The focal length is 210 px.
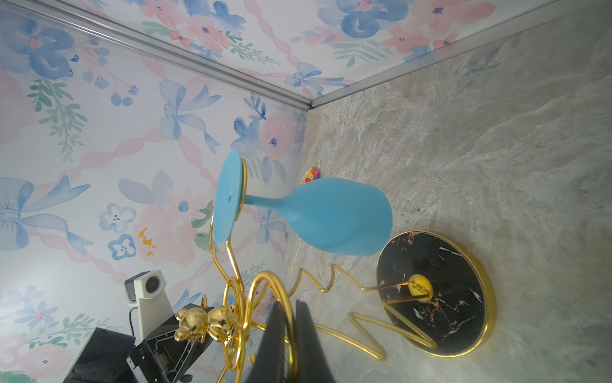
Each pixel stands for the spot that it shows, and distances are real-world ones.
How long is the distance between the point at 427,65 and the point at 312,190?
0.335 m

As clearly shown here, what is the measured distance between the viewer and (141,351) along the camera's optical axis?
0.919 feet

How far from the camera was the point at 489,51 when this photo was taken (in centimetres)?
28.7

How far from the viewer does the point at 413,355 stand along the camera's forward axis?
1.076ft

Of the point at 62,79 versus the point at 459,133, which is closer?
the point at 459,133

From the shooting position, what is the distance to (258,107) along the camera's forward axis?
67.6 centimetres

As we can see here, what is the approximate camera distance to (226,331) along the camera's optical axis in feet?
0.610

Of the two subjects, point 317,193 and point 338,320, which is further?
point 338,320

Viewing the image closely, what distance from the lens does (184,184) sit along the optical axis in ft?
1.976

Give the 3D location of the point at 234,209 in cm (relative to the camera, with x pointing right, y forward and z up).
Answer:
(-4.2, 16.3, -1.3)

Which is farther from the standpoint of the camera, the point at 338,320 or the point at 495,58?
the point at 338,320

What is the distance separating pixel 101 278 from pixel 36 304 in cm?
12.3

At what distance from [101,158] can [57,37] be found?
24.9cm

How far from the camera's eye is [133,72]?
52.7cm

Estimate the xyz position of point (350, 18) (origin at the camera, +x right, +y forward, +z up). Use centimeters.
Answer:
(9.9, 34.5, 26.1)

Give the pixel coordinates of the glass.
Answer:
(331, 219)

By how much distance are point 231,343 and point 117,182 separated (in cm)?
52.6

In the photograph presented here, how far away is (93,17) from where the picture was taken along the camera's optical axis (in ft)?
1.519
